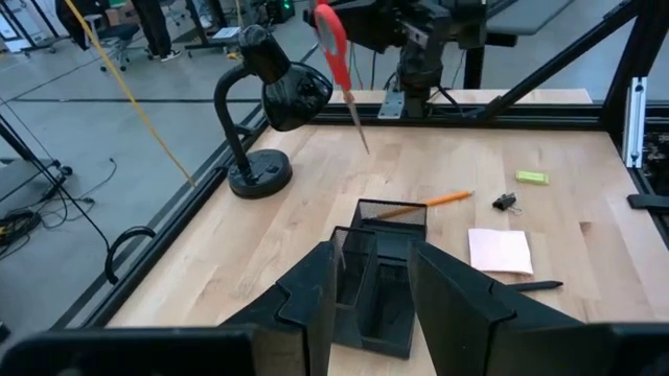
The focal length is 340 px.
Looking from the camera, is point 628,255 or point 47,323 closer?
point 628,255

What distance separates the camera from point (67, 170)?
249.1 cm

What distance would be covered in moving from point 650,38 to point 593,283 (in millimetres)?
402

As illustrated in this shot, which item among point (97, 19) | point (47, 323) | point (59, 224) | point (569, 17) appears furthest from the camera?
point (97, 19)

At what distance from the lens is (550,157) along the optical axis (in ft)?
1.971

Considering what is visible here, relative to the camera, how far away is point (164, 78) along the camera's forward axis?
12.728ft

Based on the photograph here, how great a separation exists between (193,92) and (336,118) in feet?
10.289

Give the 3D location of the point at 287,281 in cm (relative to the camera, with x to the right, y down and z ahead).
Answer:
(-1.1, 2.0, 7.5)

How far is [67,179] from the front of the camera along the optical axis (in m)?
2.507

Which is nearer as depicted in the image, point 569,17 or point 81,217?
point 81,217

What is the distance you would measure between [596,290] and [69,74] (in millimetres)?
6051

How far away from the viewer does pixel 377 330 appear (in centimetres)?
40.9

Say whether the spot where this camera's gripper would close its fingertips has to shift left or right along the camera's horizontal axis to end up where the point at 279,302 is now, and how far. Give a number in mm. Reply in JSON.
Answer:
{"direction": "left", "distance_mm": 21}

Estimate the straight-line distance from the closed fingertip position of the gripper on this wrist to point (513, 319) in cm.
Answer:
5.5

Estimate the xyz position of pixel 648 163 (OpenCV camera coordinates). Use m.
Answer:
(0.598, -0.054, 0.643)

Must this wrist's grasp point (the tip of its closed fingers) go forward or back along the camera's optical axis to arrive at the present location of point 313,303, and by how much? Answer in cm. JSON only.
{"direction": "back", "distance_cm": 4.4}

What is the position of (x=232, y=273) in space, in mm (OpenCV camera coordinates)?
(-158, 123, 511)

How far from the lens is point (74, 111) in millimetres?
3529

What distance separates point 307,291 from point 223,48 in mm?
4939

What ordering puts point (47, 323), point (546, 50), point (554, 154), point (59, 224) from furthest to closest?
point (546, 50) → point (59, 224) → point (47, 323) → point (554, 154)

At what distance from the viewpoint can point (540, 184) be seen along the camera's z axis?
55.3 centimetres

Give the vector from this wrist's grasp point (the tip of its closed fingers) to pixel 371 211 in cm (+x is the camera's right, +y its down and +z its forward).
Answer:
(4.4, 1.2, 42.3)

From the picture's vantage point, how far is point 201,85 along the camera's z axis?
3564 mm

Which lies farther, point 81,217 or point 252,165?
point 81,217

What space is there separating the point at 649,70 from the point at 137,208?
2374mm

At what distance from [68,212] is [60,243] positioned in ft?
1.006

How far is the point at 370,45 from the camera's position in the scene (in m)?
0.345
